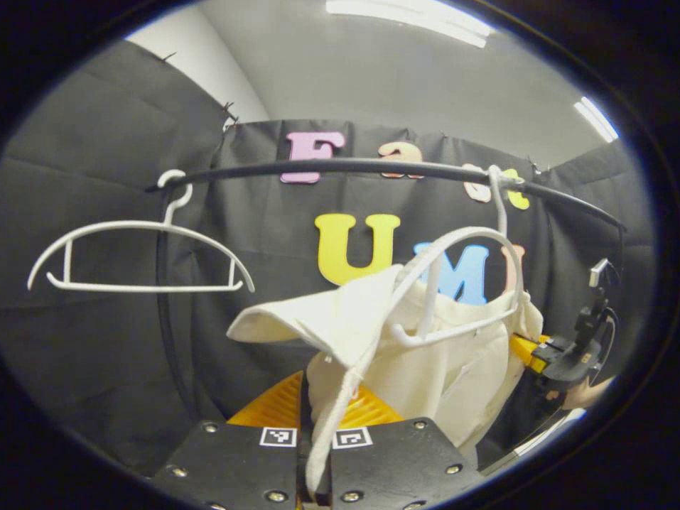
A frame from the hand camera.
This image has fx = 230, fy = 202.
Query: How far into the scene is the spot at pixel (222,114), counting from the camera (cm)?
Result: 105.4 cm
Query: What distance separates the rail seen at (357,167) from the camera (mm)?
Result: 230 mm
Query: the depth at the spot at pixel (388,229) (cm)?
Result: 95.6 cm
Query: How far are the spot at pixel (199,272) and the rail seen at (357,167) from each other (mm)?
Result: 988 mm
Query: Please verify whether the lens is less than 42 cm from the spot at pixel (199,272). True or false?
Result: False
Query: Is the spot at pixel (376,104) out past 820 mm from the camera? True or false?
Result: True
